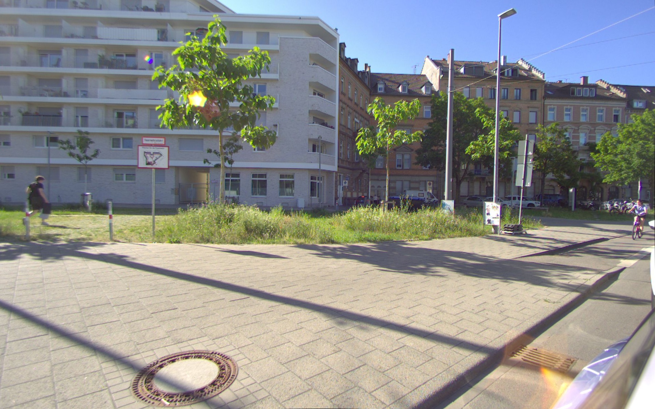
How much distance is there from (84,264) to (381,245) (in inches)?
254

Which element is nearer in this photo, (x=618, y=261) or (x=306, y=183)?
(x=618, y=261)

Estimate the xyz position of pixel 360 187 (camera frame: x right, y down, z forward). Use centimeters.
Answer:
(516, -179, 4669)

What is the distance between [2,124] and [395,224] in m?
40.5

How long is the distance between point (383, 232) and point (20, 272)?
922cm

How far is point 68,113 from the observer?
109 feet

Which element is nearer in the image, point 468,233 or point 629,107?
point 468,233

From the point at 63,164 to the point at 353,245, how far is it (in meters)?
36.9

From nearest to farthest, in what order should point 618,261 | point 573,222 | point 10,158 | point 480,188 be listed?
1. point 618,261
2. point 573,222
3. point 10,158
4. point 480,188

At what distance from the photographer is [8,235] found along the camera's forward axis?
900cm

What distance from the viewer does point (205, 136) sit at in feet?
111

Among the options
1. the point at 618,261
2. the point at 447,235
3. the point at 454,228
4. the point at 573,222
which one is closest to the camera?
the point at 618,261

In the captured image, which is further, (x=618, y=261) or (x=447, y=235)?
(x=447, y=235)

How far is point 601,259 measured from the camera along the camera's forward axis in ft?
29.5

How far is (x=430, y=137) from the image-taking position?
127 feet

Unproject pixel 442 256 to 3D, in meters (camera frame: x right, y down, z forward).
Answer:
(2.79, 1.26, 7.93)

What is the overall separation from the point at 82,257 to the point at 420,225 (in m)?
9.67

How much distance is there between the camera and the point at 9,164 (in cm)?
3383

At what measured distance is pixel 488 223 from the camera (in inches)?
544

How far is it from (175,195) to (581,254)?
33.5 m

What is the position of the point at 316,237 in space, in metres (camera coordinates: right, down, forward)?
(-0.19, 1.00, 9.50)

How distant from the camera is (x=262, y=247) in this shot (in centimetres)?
798

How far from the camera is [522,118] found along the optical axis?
5060cm
